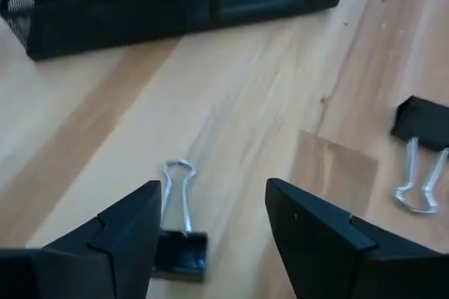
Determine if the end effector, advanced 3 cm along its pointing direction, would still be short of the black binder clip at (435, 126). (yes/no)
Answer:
Yes
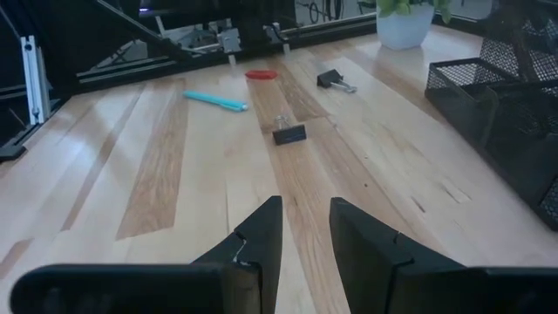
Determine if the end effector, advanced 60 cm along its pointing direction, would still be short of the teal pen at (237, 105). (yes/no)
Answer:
No
